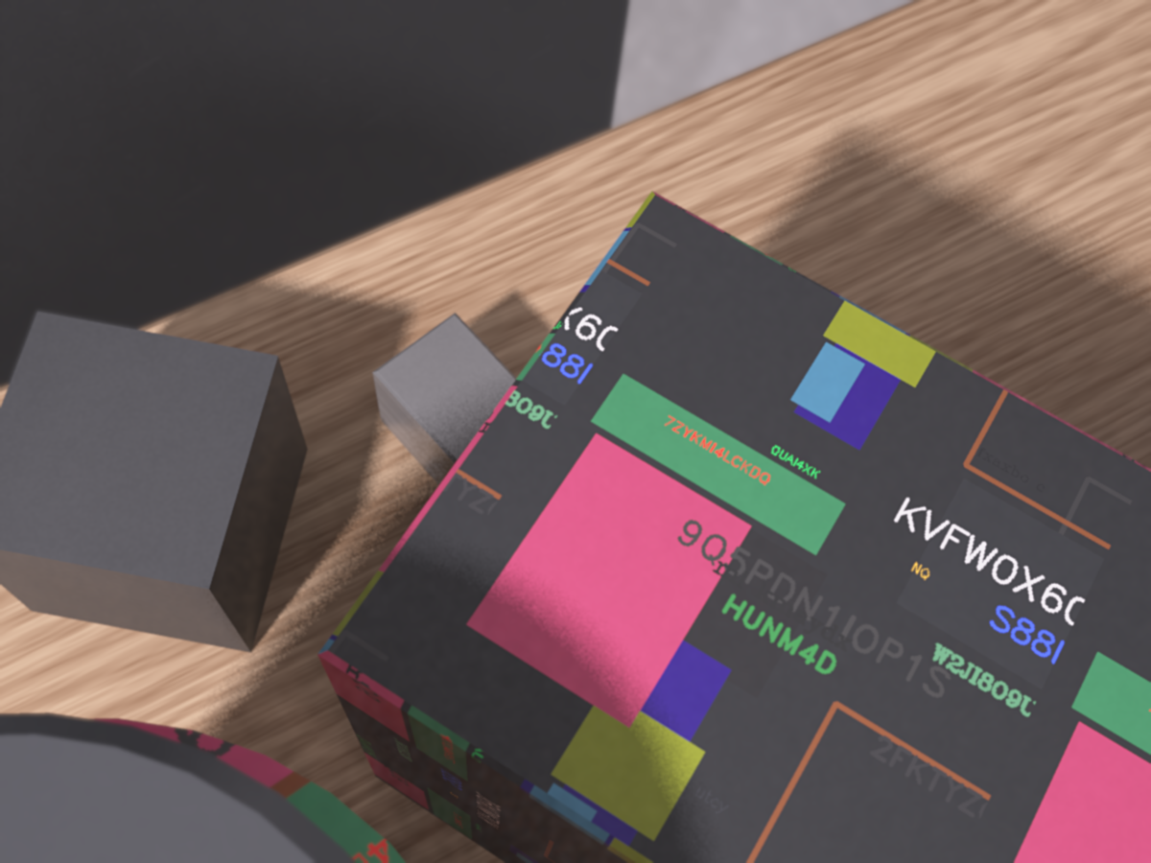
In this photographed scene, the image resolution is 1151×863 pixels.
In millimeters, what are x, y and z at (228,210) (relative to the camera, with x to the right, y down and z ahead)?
(-170, -108, 658)

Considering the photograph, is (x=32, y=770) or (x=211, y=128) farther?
(x=211, y=128)

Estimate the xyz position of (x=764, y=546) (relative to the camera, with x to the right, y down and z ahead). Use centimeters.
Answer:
(2.0, 1.2, 14.5)

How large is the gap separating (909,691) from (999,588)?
1.6 centimetres

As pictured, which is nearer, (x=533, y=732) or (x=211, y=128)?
(x=533, y=732)

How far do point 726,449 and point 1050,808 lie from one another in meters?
0.050

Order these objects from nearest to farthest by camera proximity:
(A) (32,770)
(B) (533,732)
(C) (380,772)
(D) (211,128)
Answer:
(A) (32,770) → (B) (533,732) → (C) (380,772) → (D) (211,128)

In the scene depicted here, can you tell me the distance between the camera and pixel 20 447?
0.628ft

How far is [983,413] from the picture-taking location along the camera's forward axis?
0.152 metres

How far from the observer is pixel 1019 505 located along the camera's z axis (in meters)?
0.148

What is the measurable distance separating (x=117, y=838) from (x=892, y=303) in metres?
0.189

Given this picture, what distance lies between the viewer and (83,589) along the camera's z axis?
0.198 m

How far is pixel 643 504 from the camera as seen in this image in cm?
14.6

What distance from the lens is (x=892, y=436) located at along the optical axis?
15.1 cm

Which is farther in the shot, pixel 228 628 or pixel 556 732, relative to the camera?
pixel 228 628

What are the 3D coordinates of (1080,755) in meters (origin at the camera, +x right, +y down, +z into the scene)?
(0.052, 0.033, 0.138)

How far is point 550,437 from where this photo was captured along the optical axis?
0.148m

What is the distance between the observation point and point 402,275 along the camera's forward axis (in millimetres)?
248

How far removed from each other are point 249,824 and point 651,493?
6.3 cm

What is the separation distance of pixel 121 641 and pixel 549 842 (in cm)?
9.5

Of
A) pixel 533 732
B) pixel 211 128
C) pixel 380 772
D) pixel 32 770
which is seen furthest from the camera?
pixel 211 128

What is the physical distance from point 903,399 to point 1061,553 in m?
0.024

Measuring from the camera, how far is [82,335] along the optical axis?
0.199m
